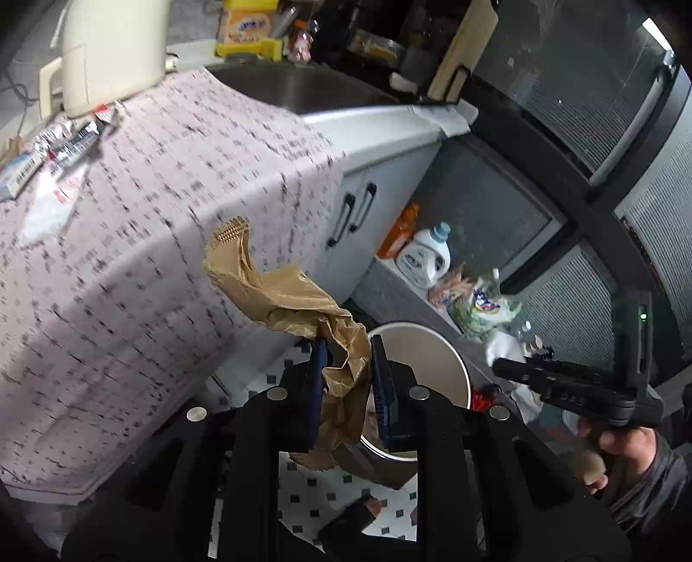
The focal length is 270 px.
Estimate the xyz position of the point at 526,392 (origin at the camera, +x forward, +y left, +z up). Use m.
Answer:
(0.810, -0.720, -0.462)

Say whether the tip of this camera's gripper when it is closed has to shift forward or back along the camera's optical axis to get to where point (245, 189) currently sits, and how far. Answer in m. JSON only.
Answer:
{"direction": "forward", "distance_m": 0.072}

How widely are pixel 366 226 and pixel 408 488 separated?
42.26 inches

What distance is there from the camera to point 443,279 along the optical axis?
0.90 m

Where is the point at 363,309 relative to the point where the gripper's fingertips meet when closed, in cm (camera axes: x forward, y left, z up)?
(105.7, -8.2, -11.3)

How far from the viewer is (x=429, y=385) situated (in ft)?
1.68

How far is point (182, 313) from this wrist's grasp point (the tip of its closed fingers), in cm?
18.5

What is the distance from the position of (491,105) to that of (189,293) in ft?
2.61

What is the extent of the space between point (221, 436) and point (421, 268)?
0.88m

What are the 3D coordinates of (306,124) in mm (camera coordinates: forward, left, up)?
(285, 48, 186)

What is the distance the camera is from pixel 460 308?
86.1 cm

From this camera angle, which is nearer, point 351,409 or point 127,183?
point 351,409

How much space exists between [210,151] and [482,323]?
881mm

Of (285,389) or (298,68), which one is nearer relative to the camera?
(285,389)

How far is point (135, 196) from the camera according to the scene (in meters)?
0.16

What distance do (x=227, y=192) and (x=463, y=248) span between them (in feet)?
2.73

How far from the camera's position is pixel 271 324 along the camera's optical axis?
4.04 inches

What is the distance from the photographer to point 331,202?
333 mm

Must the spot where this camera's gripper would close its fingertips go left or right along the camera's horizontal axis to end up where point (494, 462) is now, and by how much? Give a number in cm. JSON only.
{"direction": "right", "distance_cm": 3.7}

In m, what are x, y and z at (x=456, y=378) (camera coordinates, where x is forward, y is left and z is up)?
(0.446, -0.208, -0.192)

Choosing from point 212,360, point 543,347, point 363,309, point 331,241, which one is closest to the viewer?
point 212,360

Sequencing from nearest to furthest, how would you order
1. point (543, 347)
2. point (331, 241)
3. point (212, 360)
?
point (212, 360) → point (331, 241) → point (543, 347)

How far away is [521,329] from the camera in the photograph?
0.77 metres

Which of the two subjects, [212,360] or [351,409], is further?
[212,360]

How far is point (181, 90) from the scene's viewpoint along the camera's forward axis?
0.28 metres

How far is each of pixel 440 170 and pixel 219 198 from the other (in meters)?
0.75

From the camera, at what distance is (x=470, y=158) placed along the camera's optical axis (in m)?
0.68
